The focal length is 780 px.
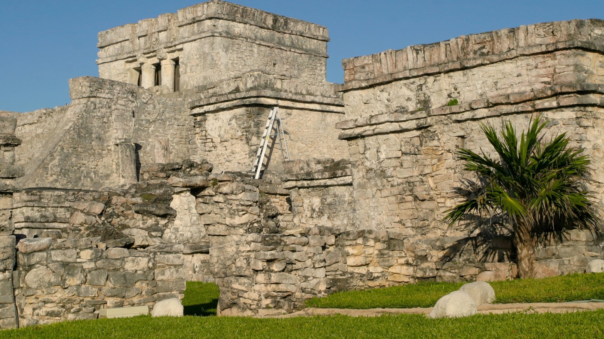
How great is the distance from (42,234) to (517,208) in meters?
8.19

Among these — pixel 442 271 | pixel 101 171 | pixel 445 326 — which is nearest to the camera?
pixel 445 326

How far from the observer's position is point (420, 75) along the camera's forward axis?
11.1 m

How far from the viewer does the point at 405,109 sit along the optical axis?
36.9ft

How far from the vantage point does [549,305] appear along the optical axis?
7.38 m

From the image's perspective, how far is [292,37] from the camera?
23.4 metres

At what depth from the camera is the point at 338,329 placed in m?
7.51

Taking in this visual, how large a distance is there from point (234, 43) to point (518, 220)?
14.0 m

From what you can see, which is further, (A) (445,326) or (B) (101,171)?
(B) (101,171)

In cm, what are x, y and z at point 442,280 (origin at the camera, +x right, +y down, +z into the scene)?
(190, 150, 1052)

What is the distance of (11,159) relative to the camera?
908 centimetres

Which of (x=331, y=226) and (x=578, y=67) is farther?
(x=331, y=226)

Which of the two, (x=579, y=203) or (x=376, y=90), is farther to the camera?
(x=376, y=90)

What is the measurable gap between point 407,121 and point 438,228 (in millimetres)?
1589

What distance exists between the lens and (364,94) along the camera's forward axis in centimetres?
1178

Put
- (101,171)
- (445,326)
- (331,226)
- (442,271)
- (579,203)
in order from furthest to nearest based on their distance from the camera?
1. (101,171)
2. (331,226)
3. (442,271)
4. (579,203)
5. (445,326)

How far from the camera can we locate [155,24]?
76.0ft

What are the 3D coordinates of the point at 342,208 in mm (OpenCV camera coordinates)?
(726, 704, 14053)

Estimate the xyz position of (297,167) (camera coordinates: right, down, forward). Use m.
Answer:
(-0.09, -0.03, 14.55)

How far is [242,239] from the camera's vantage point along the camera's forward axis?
942cm

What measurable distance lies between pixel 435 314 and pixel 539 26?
172 inches

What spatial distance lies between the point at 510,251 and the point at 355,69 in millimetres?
3751

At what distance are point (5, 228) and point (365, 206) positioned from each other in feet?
16.6
